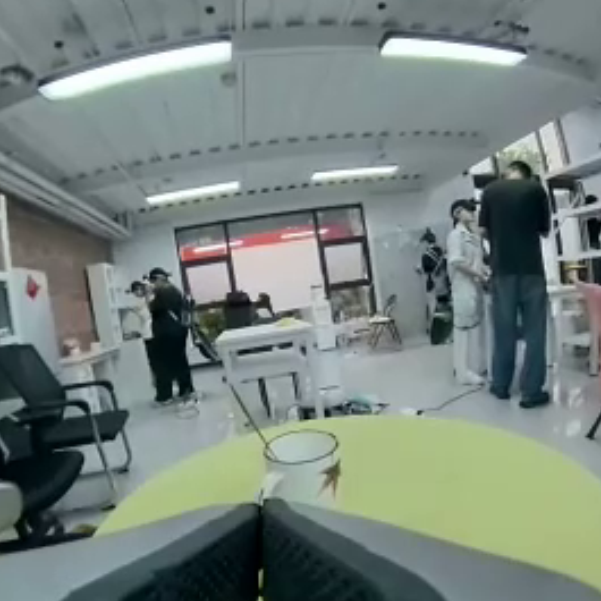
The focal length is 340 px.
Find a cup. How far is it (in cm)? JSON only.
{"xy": [302, 459], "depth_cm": 36.5}
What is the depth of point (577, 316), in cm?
295.8
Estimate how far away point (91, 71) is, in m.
1.792
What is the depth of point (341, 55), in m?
2.597
